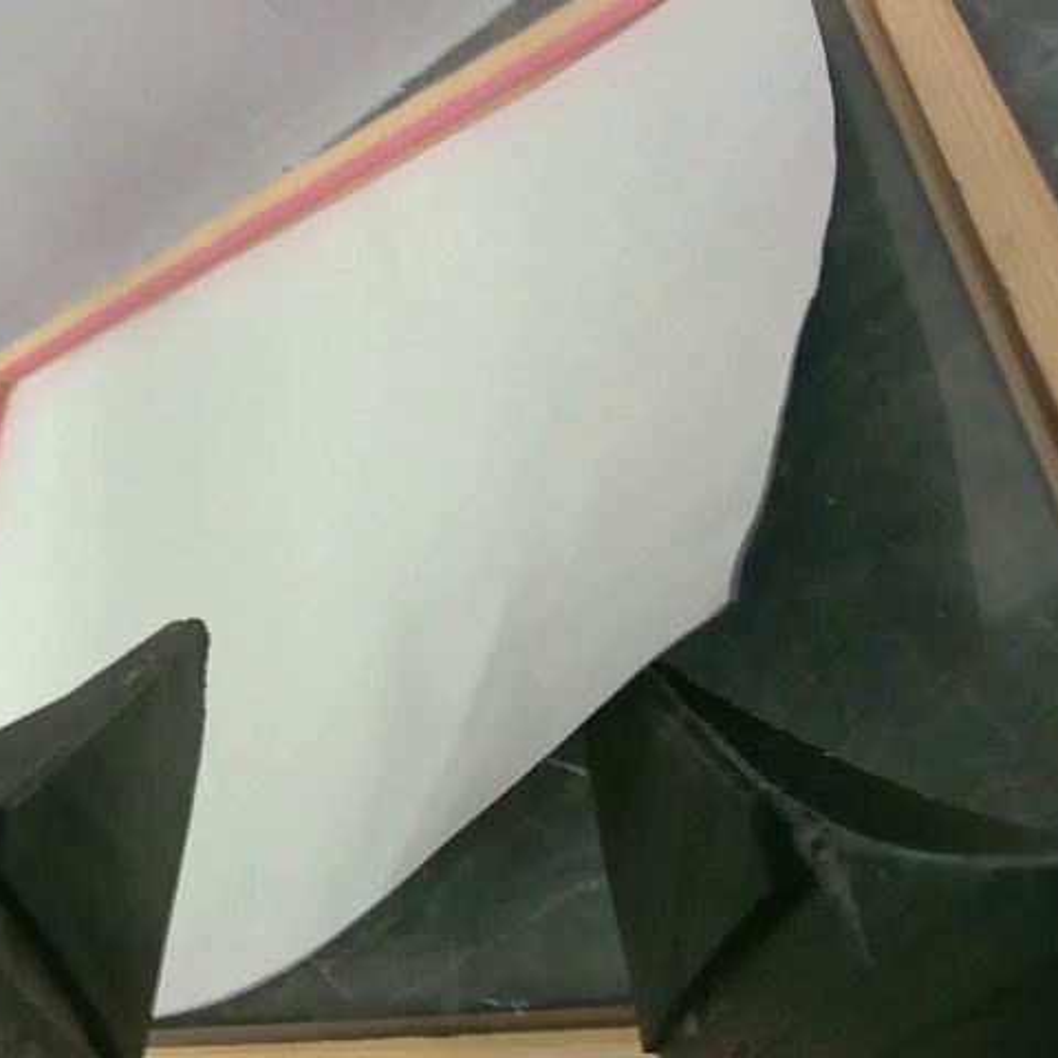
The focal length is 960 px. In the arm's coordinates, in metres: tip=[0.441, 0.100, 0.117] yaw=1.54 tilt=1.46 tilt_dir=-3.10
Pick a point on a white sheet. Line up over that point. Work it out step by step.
White sheet: at (402, 457)
Spot straight below the gripper: (619, 779)
Gap right in the picture ≈ -0.057 m
Gap up in the picture ≈ 0.112 m
Picture right, in the arm's axes = (cos(yaw), sin(yaw)) = (cos(1.54), sin(1.54)) = (0.031, 1.000)
Picture up, in the arm's axes = (-sin(yaw), cos(yaw)) = (-1.000, 0.031)
Move = gap right × picture right + gap up × picture up = -0.057 × (0.031, 1.000) + 0.112 × (-1.000, 0.031) = (-0.114, -0.054) m
New position = tip + move = (0.441, 0.100) + (-0.114, -0.054) = (0.327, 0.046) m
Length of the move = √((-0.114)² + (-0.054)²) = 0.126 m
Lined up before the move (within 0.02 m)? 0.126 ≥ 0.02, so no
